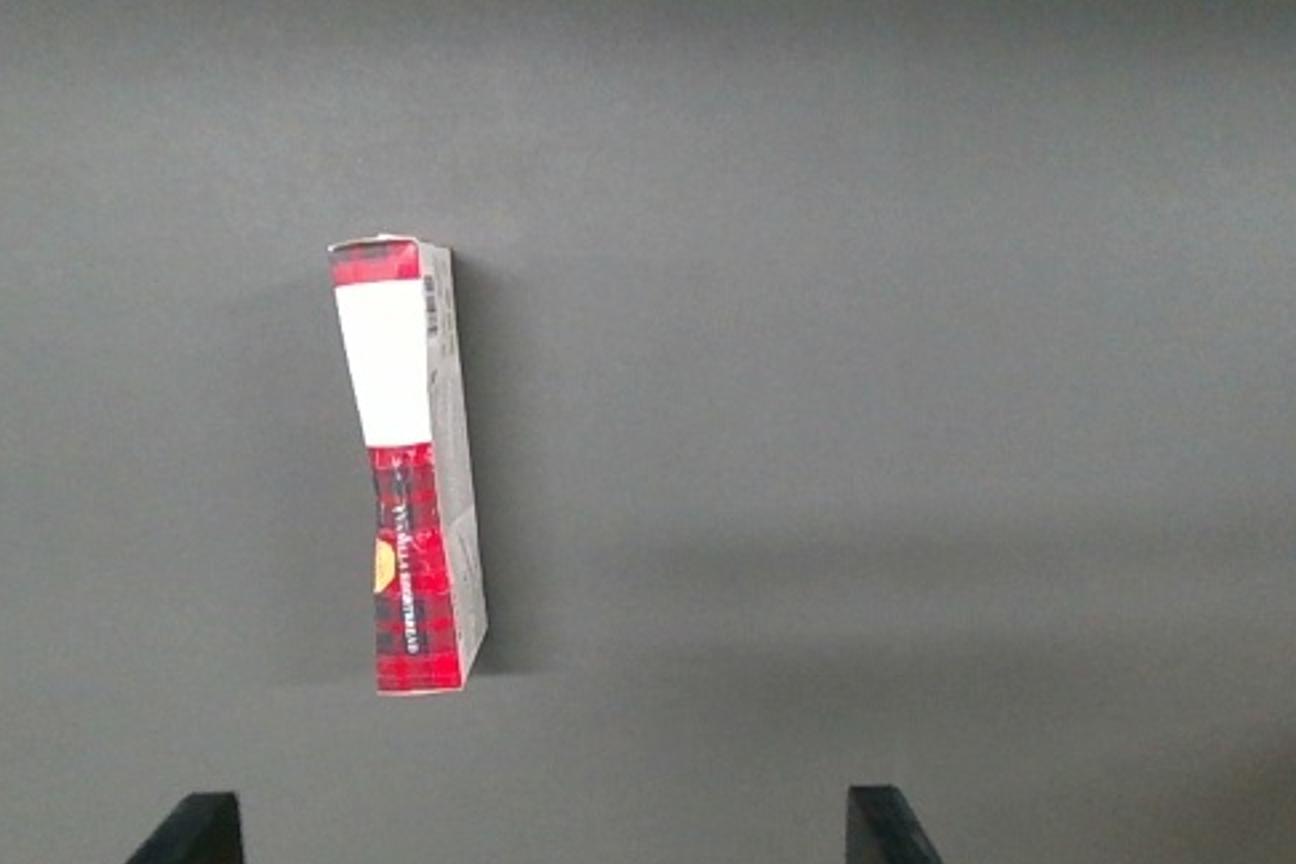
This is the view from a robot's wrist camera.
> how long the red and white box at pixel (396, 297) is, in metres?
0.213
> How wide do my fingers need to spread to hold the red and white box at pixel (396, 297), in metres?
0.045
